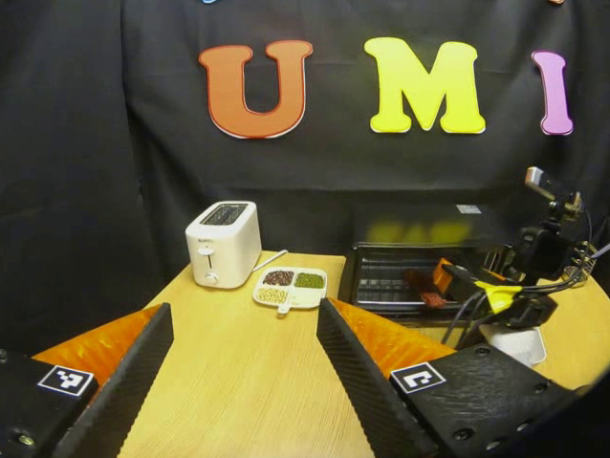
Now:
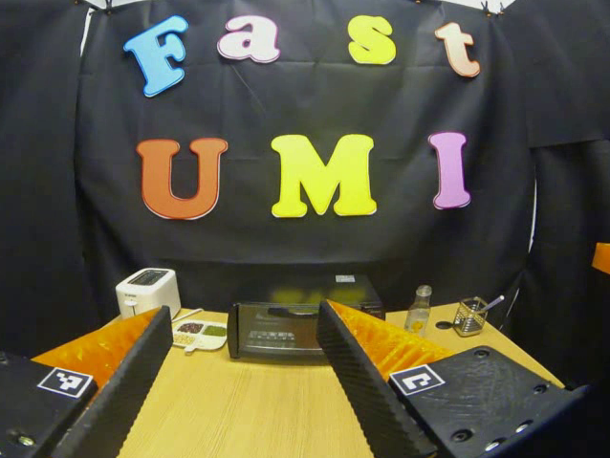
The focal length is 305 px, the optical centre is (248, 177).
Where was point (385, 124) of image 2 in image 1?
[485, 36]
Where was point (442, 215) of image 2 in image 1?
[548, 141]
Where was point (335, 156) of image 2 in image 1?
[438, 63]
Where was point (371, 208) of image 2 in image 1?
[480, 126]
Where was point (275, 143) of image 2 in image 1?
[369, 46]
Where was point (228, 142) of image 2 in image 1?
[312, 45]
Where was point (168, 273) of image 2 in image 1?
[248, 208]
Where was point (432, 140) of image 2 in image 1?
[535, 57]
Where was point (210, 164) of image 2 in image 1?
[293, 70]
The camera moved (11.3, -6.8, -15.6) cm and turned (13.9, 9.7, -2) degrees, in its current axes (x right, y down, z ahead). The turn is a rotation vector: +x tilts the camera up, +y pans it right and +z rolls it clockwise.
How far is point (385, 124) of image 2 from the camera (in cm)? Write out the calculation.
Same point in image 1: (485, 36)
Lens distortion: too large to triangulate
Depth by eye ≈ 91.8 cm
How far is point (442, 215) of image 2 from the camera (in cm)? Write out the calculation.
Same point in image 1: (548, 141)
Lens distortion: too large to triangulate
Depth by eye ≈ 85.2 cm
